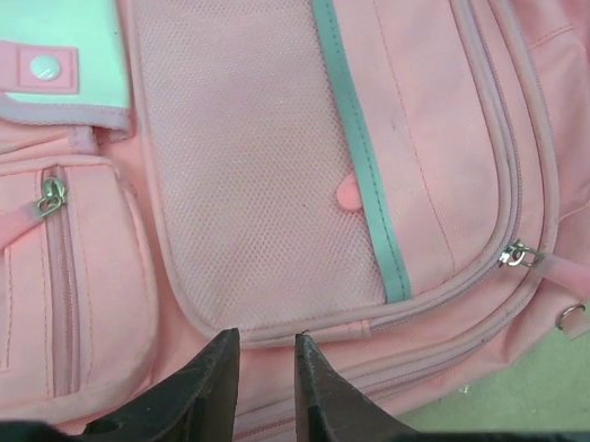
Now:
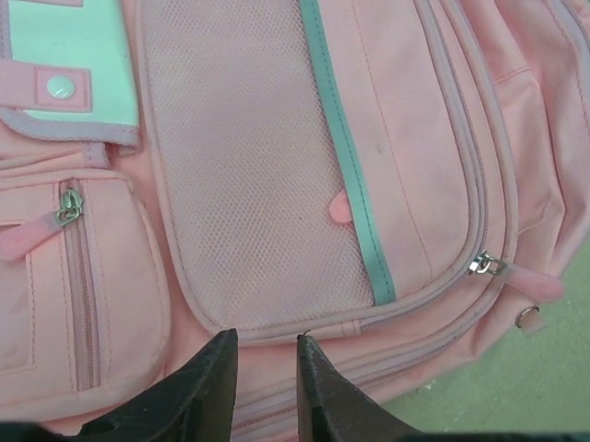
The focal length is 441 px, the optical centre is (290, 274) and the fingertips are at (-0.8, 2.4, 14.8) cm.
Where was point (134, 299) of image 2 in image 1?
[119, 296]
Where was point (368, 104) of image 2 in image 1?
[381, 75]
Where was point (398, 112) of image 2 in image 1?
[416, 83]
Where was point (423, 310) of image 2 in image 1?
[444, 309]
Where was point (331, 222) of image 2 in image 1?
[338, 209]
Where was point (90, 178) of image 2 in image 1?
[75, 165]
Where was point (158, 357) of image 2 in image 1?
[142, 361]
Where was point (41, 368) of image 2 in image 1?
[15, 371]
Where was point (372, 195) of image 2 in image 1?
[385, 178]
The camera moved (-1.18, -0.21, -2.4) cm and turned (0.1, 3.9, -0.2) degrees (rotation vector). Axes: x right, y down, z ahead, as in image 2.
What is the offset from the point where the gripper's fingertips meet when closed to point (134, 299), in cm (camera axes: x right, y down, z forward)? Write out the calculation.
In image 1: (119, 296)
Lens distortion: small
Corrected for the turn = (119, 296) rotated by (-0.1, -3.9, 0.2) degrees = (83, 297)
Disparity in x = 83 - 134 = -51 px
Pixels from centre = 83 - 290 = -207 px
Depth = (focal length × move right - pixels from centre × move ahead) / disparity = (441 × (-1.18) - (-207) × (-2.4)) / (-51) = (-520.38 - 496.8) / (-51) = -1017.18 / (-51) = 19.9 cm
Right of the camera = (x - centre x) × depth / focal length = (134 - 290) × 19.9 / 441 = -7.0 cm
Down from the camera = (y - centre y) × depth / focal length = (299 - 274) × 19.9 / 441 = 1.1 cm
From the fingertips = (right, down, depth) - fingertips = (-7.0, 1.1, 19.9) - (-0.8, 2.4, 14.8) = (-6.2, -1.3, 5.1) cm
Would the fingertips close on that exact spot? no
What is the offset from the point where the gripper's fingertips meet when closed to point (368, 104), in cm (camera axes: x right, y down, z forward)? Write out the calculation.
In image 1: (381, 75)
Lens distortion: small
Corrected for the turn = (381, 75) rotated by (-0.1, -3.9, 0.2) degrees = (351, 78)
Disparity in y = 78 - 104 = -26 px
Pixels from centre = 78 - 274 = -196 px
Depth = (focal length × move down - pixels from centre × move ahead) / disparity = (441 × (-0.21) - (-196) × (-2.4)) / (-26) = (-92.61 - 470.4) / (-26) = -563.01 / (-26) = 21.7 cm
Right of the camera = (x - centre x) × depth / focal length = (368 - 290) × 21.7 / 441 = 3.8 cm
Down from the camera = (y - centre y) × depth / focal length = (104 - 274) × 21.7 / 441 = -8.4 cm
From the fingertips = (right, down, depth) - fingertips = (3.8, -8.4, 21.7) - (-0.8, 2.4, 14.8) = (4.6, -10.8, 6.9) cm
Would the fingertips close on that exact spot? no
